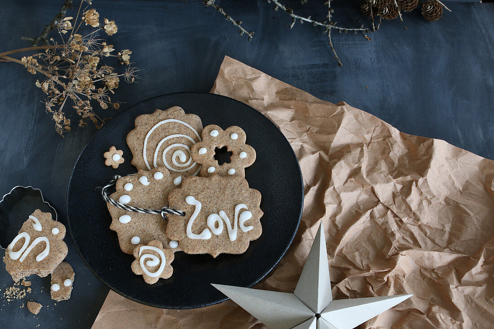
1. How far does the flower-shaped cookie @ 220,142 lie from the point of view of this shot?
46.2 centimetres
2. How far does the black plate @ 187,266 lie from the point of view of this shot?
43.5 centimetres
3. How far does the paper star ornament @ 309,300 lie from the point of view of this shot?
40.5 centimetres
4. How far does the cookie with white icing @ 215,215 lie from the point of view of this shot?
43.5 centimetres
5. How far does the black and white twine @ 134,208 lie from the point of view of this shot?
43.3 centimetres
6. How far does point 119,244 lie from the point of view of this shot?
44.2 centimetres
